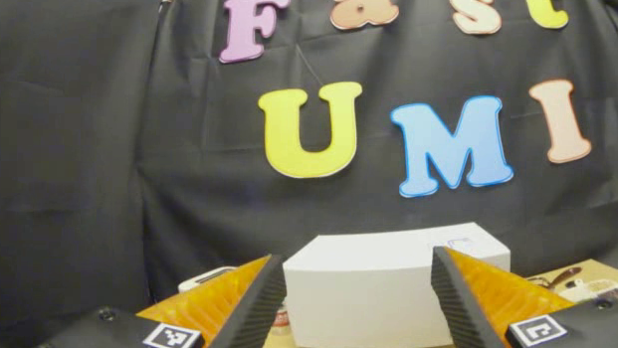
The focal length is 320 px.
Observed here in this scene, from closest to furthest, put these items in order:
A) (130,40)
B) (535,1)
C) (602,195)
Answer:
(602,195) → (535,1) → (130,40)

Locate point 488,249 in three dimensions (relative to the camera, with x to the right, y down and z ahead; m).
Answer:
(0.323, 0.177, 0.518)

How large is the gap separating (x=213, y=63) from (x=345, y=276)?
1.020 meters

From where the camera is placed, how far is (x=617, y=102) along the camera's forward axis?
0.715 meters

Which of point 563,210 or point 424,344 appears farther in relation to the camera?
point 563,210

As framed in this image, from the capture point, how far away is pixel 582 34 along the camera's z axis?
77.6 centimetres

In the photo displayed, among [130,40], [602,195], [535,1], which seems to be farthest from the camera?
[130,40]

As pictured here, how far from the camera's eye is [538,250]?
0.787m

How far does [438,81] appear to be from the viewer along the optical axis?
0.930 meters

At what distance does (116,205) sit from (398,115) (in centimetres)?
103.2

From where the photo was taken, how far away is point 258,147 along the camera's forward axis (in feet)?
3.445

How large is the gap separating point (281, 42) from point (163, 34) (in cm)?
58.8

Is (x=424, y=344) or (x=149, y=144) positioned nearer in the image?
(x=424, y=344)

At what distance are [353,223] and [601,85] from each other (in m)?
1.062

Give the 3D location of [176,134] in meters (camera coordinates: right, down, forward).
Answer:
(-0.500, -0.145, 1.119)

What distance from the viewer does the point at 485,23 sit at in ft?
2.947

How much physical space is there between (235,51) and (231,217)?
0.710m

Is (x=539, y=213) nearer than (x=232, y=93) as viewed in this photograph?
Yes

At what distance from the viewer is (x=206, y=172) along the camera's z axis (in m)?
1.077

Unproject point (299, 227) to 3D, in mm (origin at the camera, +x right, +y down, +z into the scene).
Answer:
(-35, 195, 1009)

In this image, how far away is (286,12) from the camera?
3.695 feet

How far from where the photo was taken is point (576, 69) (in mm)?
784

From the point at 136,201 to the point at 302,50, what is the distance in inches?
35.47
